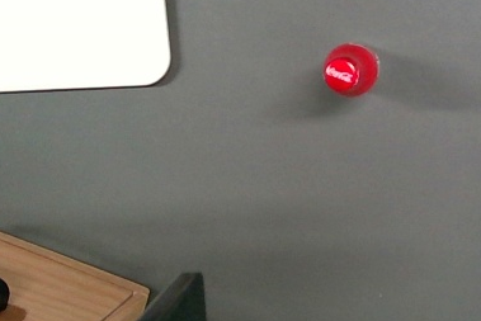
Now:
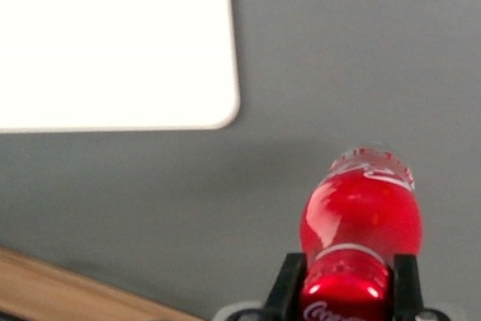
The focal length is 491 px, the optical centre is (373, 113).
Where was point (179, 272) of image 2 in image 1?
[118, 233]
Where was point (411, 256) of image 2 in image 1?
on the gripper
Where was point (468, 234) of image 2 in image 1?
[399, 189]
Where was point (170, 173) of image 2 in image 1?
[110, 132]
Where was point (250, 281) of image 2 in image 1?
[187, 241]
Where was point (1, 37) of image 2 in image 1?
out of view
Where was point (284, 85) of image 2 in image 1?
[215, 43]
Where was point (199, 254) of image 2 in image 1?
[138, 214]
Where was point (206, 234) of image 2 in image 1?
[143, 193]
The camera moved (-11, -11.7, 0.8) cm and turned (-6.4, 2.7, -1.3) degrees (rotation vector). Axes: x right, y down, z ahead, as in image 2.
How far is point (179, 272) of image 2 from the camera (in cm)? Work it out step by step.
Same point in image 1: (118, 233)
Lens distortion: small
Without the rotation = (118, 233) rotated by (6.4, -2.7, 1.3) degrees = (91, 172)
Disparity in y = 172 - 272 = -100 px
Pixels from centre = 172 - 113 = 59 px
Depth = (focal length * move down - pixels from centre * move ahead) / disparity = (491 * (-11.7) - 59 * 0.8) / (-100) = (-5744.7 - 47.2) / (-100) = -5791.9 / (-100) = 57.9 cm
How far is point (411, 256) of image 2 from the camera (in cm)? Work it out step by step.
Same point in image 1: it moves with the camera, so can't triangulate
Depth by eye ≈ 14.4 cm
